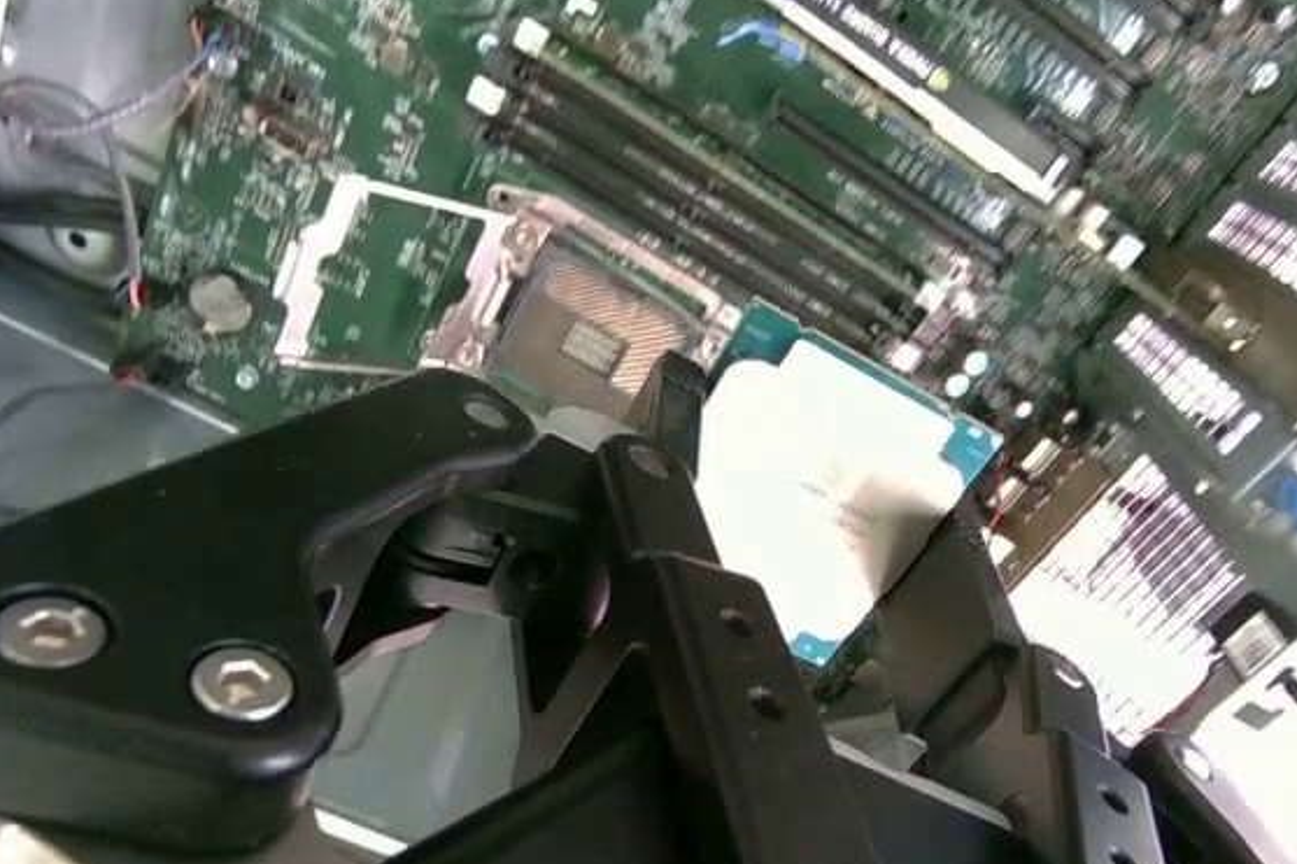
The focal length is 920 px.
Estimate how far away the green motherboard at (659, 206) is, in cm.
29.5
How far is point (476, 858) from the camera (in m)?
0.063
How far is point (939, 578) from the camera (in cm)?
14.5
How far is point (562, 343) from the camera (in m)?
0.314
